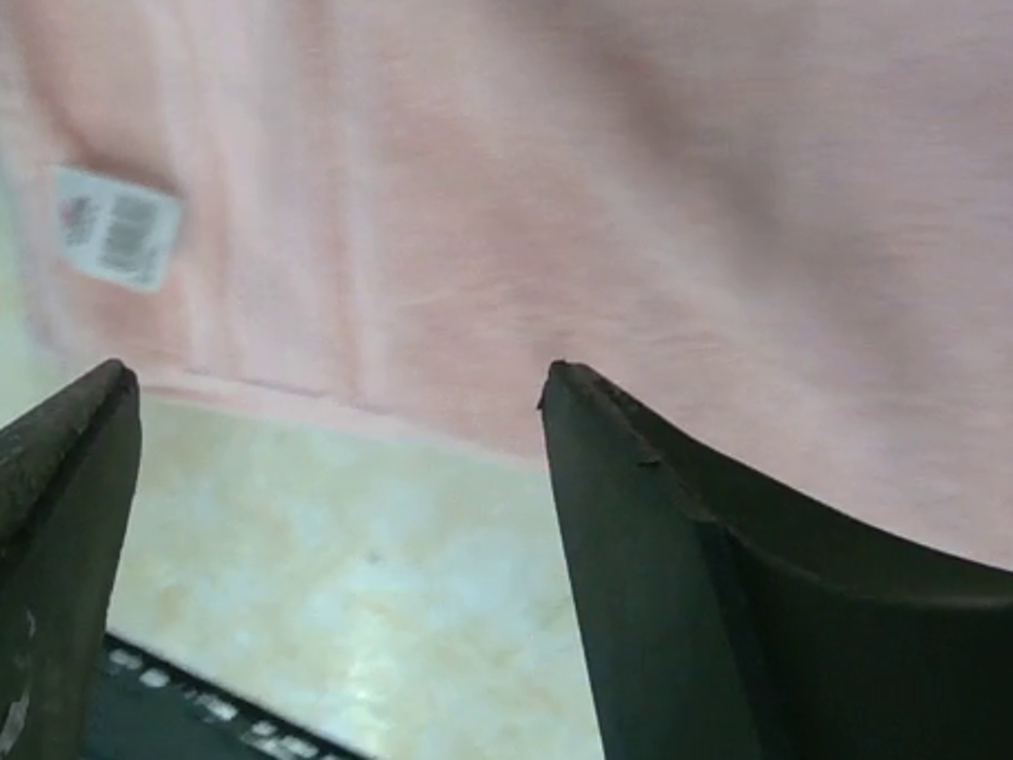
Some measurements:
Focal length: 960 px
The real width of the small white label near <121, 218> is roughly 3.8 centimetres.
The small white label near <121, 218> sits 29.5 centimetres from the camera.
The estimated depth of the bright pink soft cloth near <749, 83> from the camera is 21.5 centimetres.
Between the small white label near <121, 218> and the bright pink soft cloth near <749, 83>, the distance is 18.3 centimetres.
